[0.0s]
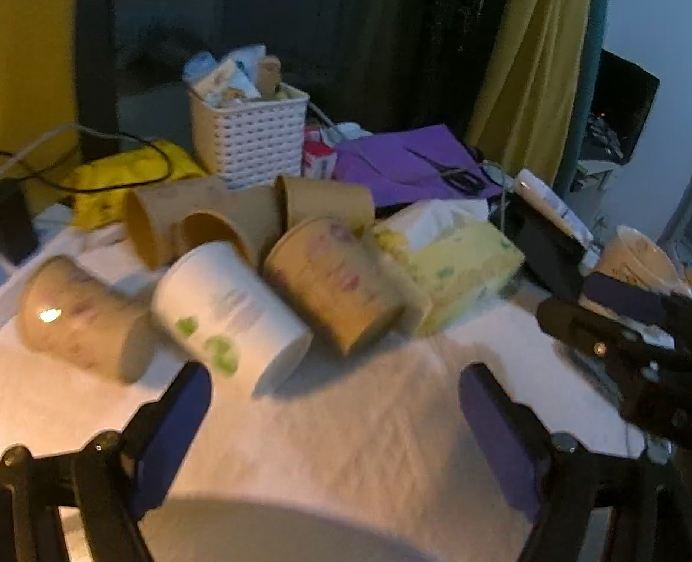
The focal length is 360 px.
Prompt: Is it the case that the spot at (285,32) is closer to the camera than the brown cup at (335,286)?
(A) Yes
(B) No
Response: (B) No

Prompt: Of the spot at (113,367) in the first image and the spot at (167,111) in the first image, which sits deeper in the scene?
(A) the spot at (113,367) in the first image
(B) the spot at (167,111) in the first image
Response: (B) the spot at (167,111) in the first image

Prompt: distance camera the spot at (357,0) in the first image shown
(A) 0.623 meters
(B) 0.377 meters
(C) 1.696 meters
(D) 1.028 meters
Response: (A) 0.623 meters

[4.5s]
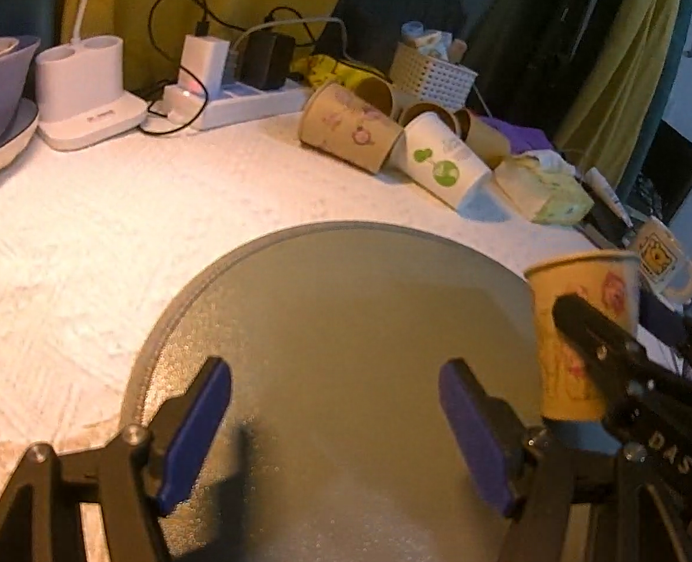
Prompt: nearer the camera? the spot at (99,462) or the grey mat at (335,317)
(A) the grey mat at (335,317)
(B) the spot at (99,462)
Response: (B) the spot at (99,462)

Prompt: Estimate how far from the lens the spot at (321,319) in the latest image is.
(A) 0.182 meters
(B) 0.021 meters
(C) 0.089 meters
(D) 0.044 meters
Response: (A) 0.182 meters

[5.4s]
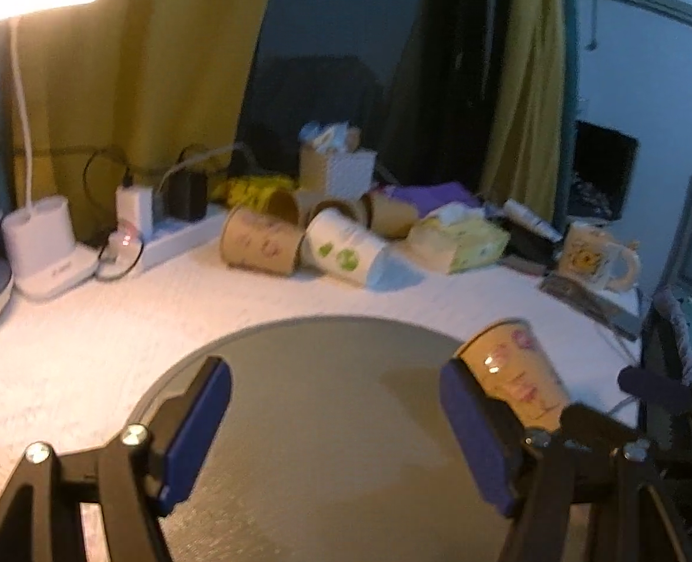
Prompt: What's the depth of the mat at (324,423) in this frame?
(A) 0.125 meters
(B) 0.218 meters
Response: (B) 0.218 meters

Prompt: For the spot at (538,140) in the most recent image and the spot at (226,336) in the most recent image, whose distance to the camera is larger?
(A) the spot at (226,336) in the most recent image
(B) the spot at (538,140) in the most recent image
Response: (B) the spot at (538,140) in the most recent image

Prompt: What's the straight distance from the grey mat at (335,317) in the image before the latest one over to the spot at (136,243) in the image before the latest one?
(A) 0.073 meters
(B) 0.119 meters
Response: (B) 0.119 meters

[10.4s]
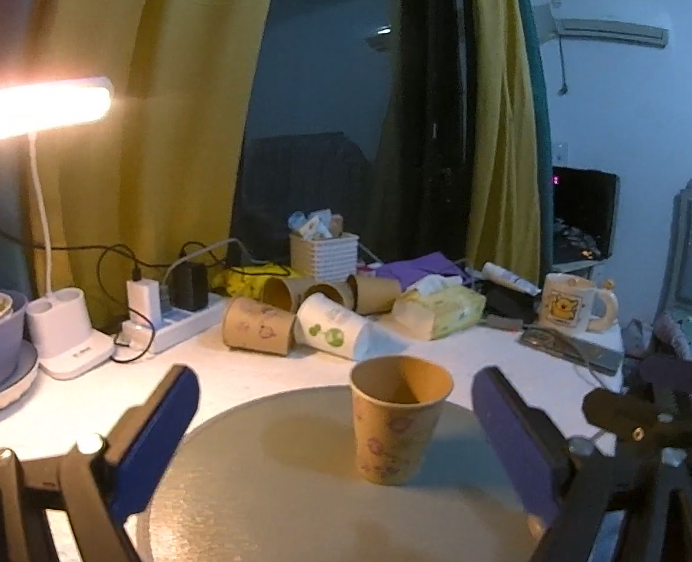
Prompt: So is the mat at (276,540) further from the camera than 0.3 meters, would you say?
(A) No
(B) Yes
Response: (A) No

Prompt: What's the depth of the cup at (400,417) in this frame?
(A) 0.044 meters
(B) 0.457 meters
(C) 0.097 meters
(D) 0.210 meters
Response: (D) 0.210 meters

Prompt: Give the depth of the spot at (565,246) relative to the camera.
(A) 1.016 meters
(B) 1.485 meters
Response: (B) 1.485 meters

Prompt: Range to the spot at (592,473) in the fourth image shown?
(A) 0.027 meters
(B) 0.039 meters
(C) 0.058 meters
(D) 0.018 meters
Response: (C) 0.058 meters

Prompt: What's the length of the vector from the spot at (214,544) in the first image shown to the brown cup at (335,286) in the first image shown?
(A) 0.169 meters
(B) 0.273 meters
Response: (A) 0.169 meters

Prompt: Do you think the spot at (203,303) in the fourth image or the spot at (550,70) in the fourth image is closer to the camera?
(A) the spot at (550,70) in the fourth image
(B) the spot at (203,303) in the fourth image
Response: (B) the spot at (203,303) in the fourth image

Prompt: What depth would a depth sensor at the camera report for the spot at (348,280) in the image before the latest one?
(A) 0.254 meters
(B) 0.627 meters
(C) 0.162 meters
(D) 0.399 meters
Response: (D) 0.399 meters

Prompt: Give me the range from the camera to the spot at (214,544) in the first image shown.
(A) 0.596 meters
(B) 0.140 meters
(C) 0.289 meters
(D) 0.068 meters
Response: (B) 0.140 meters

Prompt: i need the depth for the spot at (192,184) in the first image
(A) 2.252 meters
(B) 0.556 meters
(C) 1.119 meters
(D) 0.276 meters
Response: (D) 0.276 meters

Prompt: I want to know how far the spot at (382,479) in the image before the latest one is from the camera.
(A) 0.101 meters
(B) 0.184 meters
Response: (B) 0.184 meters

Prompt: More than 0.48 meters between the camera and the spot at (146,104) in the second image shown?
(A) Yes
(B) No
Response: (B) No

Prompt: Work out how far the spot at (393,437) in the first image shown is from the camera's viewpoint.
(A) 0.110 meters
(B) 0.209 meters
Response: (B) 0.209 meters

